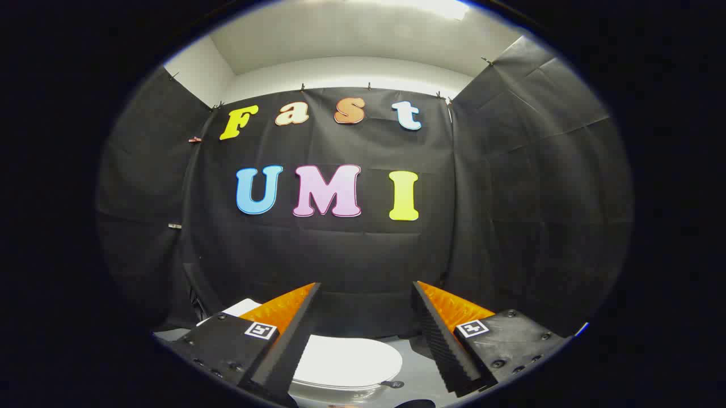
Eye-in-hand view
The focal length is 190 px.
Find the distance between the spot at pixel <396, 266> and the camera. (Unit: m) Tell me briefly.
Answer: I'd estimate 0.932 m.
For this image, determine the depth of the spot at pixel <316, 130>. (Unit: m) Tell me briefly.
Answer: It's 1.052 m away.
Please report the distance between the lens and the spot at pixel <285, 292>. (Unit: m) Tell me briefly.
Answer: It's 0.875 m away.
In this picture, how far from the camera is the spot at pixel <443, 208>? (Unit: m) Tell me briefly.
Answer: 1.016 m.
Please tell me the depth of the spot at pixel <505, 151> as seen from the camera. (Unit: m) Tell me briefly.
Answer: Maybe 0.693 m.
